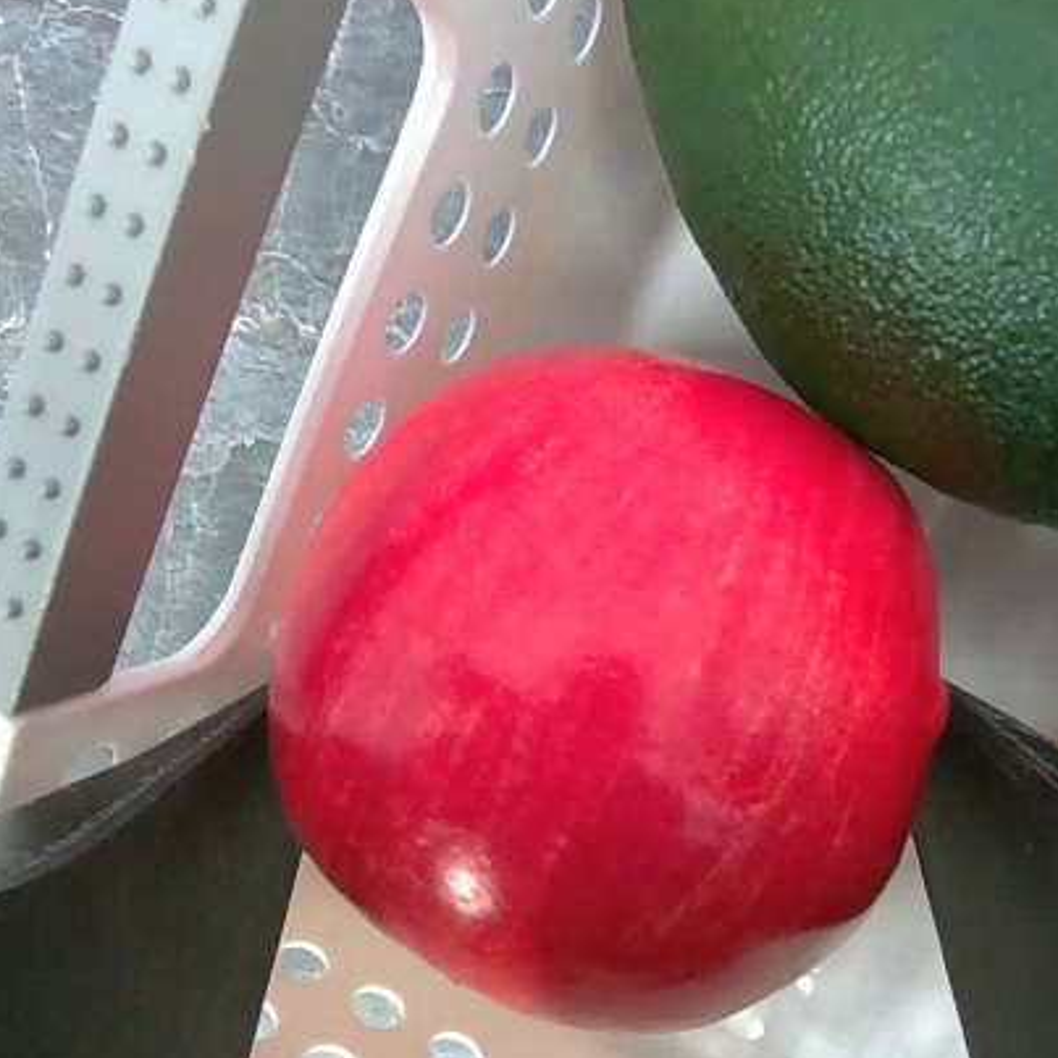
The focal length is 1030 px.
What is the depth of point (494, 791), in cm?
9.8
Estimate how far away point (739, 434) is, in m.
0.106
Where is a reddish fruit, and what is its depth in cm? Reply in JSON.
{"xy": [607, 689], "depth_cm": 9.7}
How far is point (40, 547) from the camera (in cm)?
9.4
